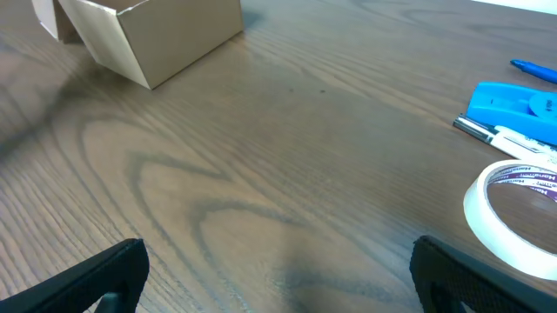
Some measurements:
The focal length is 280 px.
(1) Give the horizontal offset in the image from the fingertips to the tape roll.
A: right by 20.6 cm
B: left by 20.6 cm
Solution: A: right by 20.6 cm
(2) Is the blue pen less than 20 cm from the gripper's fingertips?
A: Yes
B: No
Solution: B: No
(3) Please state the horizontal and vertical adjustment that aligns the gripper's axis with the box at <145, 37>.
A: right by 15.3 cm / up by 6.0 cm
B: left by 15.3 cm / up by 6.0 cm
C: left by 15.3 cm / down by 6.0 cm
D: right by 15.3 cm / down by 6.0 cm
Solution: B: left by 15.3 cm / up by 6.0 cm
